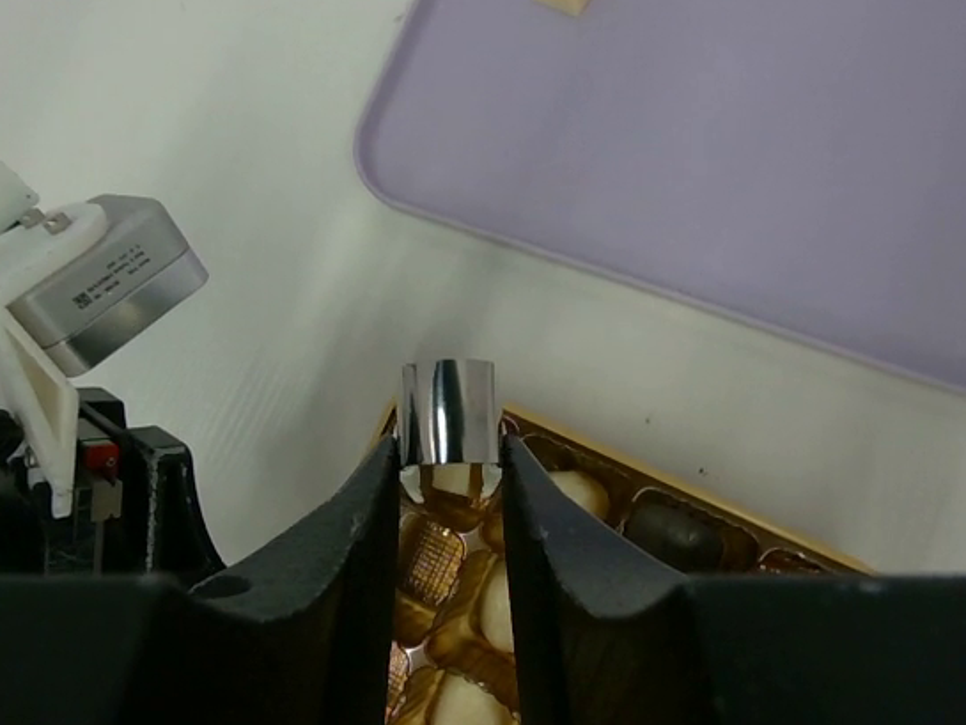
In 3D, how far are the fingertips from the lilac tray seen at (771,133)?
=> Approx. 23.2 centimetres.
